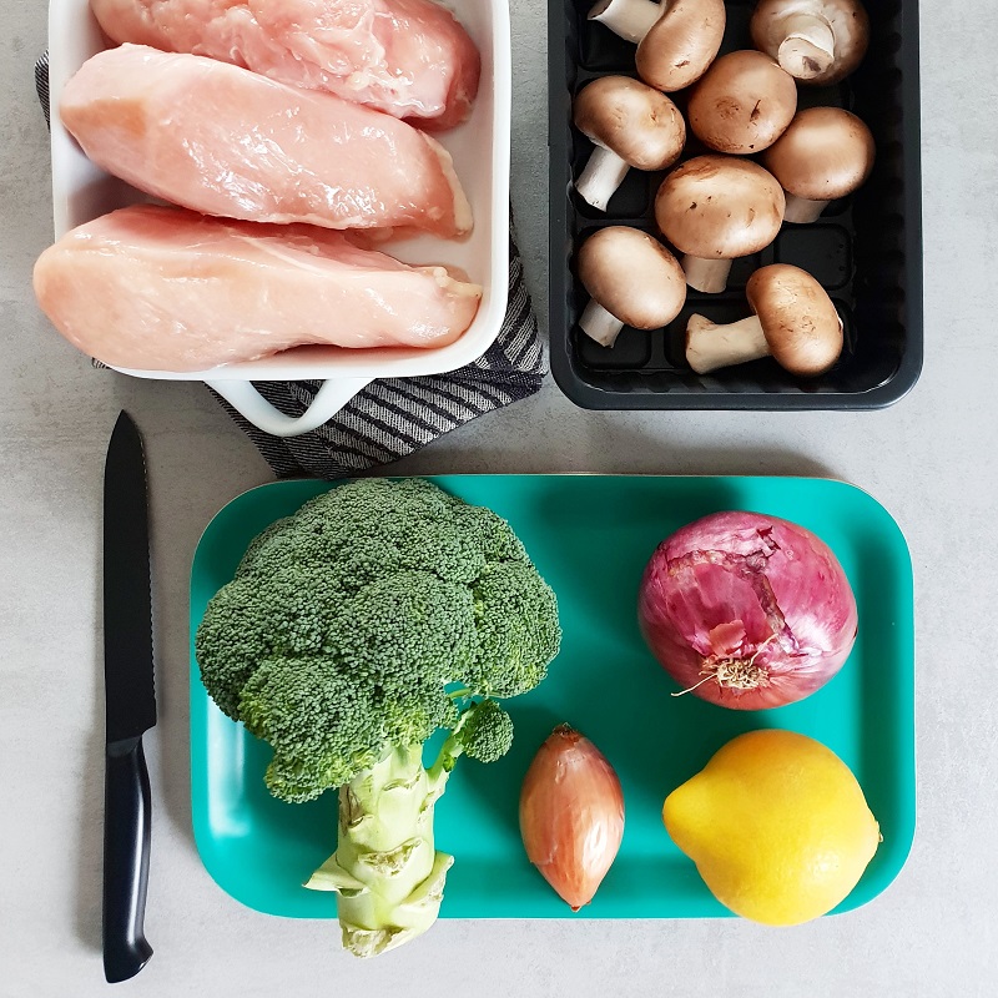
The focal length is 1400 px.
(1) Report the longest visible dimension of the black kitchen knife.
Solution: 23.4 cm
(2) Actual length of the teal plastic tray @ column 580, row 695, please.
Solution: 31.0 cm
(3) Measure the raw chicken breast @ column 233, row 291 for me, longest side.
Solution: 15.2 cm
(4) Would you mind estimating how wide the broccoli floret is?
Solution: 12.8 cm
